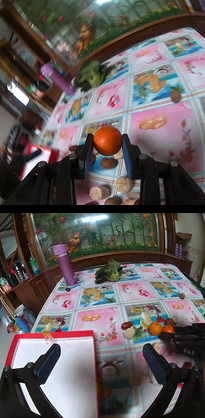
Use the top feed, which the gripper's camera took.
Prompt: Work out how far point 52,55 is from the camera's viewpoint. [centimetres]
Response: 129.1

Prompt: Say how much deeper point 30,153 sits than the worktop at 160,130. [centimetres]
Response: 2.5

Prompt: How far back from the lens is the orange at 107,141? [centimetres]
Response: 10.0

Prompt: Can you tell if point 67,70 is closer to the camera than point 101,58? Answer yes or no.
Response: no

Prompt: Does point 159,131 appear closer to the camera than point 39,130 in this picture? Answer yes or no.
Response: yes

Prompt: What's the distance from my viewpoint to point 121,192? [centimetres]
Response: 11.9

Prompt: How far from point 67,70 is the worktop at 160,130? [centimetres]
Response: 153.5

